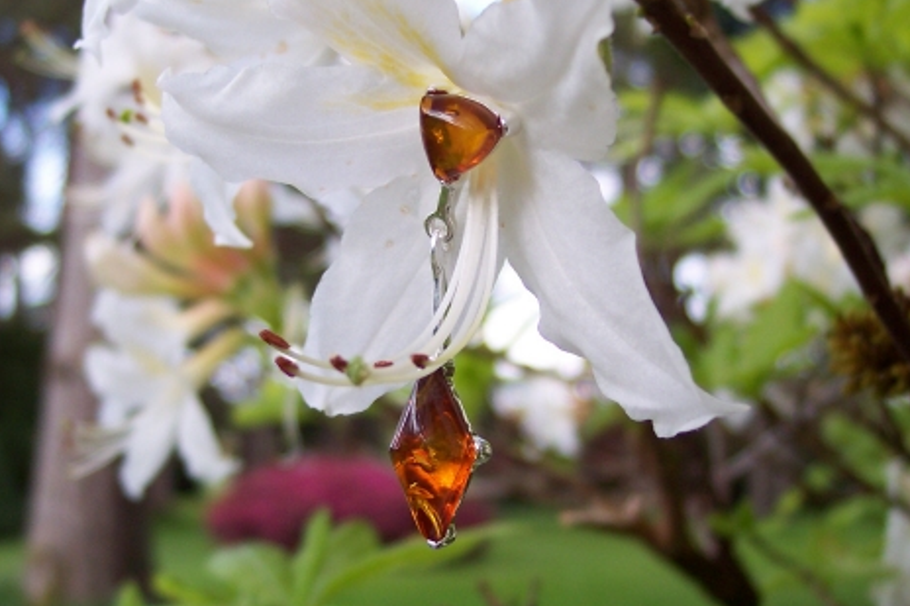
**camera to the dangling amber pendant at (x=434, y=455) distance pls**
7 inches.

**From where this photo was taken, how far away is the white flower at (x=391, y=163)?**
7 inches.

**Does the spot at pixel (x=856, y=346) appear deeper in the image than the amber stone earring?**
Yes.

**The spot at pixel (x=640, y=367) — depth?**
6 inches.

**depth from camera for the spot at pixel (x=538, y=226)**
7 inches.

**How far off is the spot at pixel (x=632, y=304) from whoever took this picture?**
6 inches.

